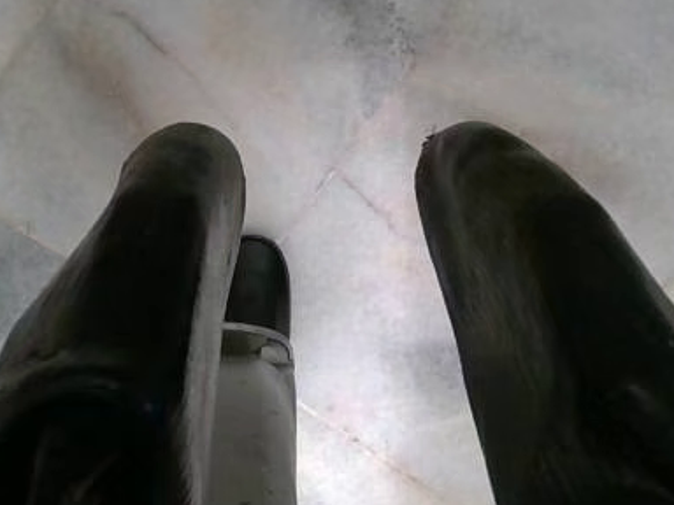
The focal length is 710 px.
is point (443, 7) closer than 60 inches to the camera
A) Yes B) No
A
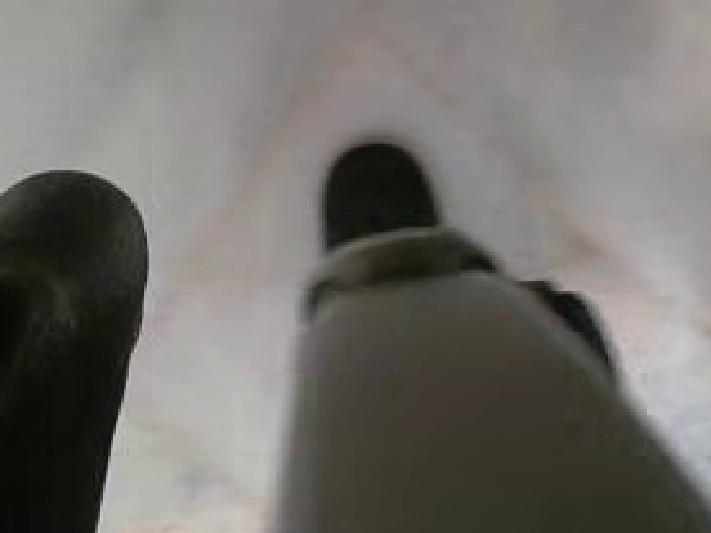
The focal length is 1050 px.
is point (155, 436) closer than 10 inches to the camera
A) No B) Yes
A
